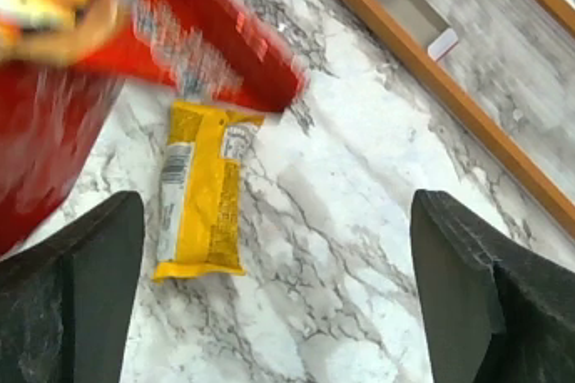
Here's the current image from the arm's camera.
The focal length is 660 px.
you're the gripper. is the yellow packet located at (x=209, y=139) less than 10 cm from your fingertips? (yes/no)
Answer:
No.
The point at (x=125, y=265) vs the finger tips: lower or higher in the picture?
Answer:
Lower.
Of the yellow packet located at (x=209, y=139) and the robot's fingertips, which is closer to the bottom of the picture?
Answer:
The robot's fingertips.
